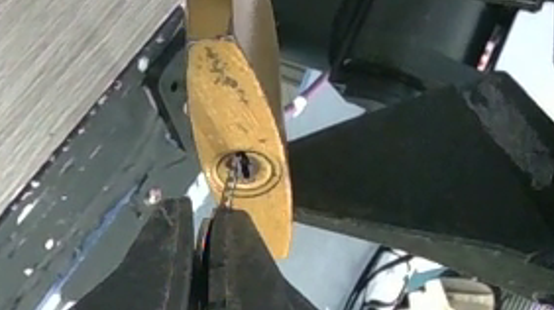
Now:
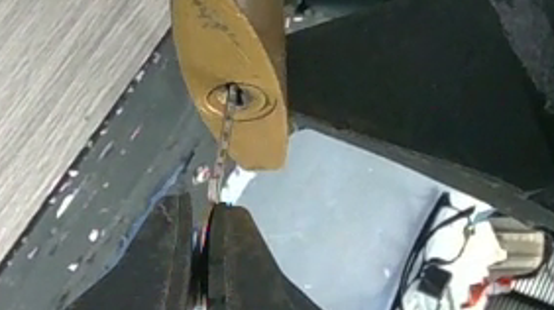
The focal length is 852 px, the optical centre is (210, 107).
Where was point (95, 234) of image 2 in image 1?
[51, 243]
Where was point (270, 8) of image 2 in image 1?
moved
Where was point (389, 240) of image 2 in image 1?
[332, 281]
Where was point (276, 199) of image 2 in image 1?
hidden
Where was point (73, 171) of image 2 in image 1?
[35, 182]
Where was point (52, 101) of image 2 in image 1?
[20, 115]
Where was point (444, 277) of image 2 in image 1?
out of view
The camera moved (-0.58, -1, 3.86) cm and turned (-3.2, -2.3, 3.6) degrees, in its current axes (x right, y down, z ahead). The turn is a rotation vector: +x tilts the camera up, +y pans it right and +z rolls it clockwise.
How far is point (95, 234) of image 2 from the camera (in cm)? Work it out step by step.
In image 1: (51, 243)
Lens distortion: small
Without the rotation = (51, 243) rotated by (3.2, 2.3, -3.6) degrees = (94, 202)
Parallax in y = 202 - 234 = -32 px
Pixels from centre = 202 - 107 = 95 px
Depth = (focal length * move down - pixels from centre * move ahead) / parallax = (852 * (-1) - 95 * 3.86) / (-32) = (-852 - 366.7) / (-32) = -1218.7 / (-32) = 38.1 cm
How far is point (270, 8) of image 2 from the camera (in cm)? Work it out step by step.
In image 1: it moved, so can't triangulate
Depth by eye: about 15.9 cm
